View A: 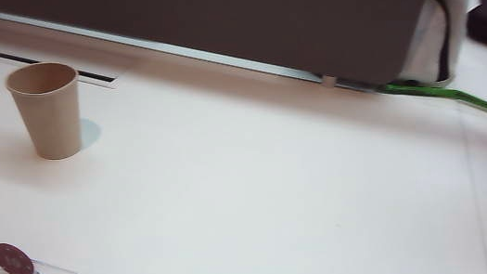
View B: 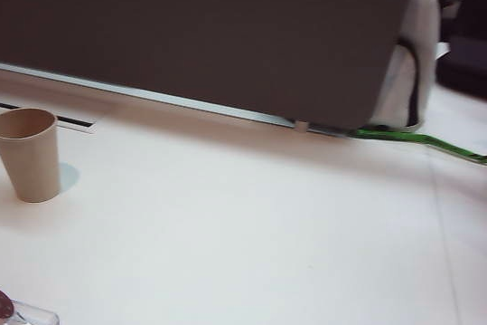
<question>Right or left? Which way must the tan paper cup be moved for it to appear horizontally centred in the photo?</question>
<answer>Right.</answer>
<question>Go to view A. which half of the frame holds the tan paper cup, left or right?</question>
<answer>Left.</answer>
